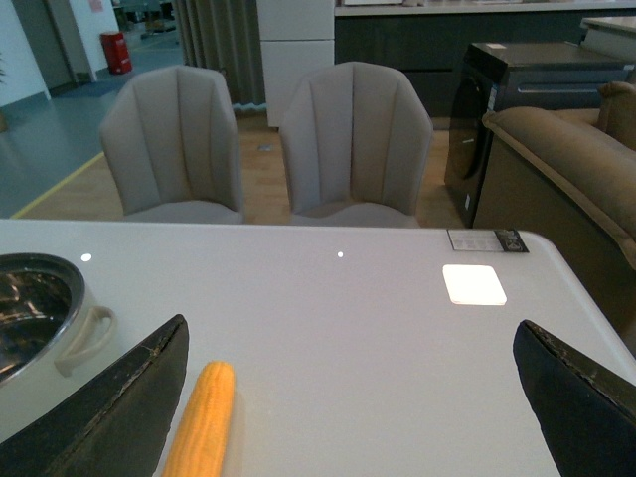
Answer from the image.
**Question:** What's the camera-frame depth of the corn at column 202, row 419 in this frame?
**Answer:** The corn at column 202, row 419 sits about 38.7 centimetres away.

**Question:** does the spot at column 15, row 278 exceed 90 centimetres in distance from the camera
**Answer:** no

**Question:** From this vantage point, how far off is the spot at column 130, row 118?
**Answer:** About 122.3 centimetres from the camera.

